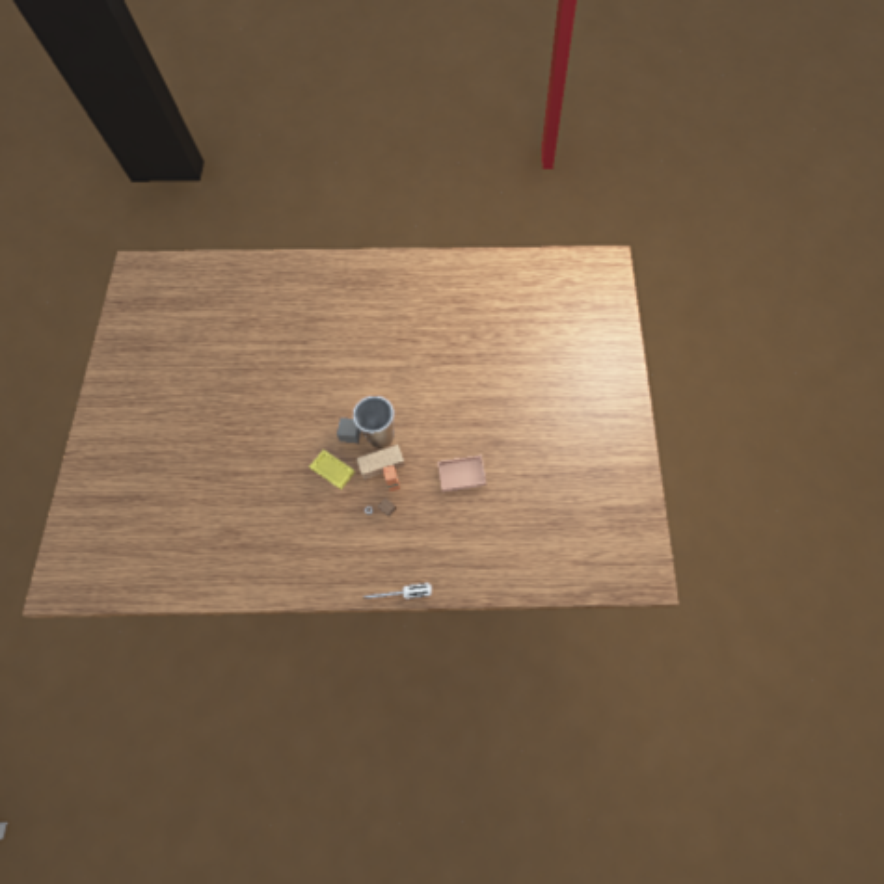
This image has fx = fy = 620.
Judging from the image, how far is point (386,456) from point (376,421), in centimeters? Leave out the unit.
8.3

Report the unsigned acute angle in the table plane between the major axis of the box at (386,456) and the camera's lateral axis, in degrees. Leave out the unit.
19

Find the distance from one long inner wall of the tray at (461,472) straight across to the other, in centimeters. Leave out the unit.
5.4

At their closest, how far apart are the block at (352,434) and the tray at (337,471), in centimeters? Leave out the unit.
3.4

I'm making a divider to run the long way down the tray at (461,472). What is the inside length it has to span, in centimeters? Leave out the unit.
8.2

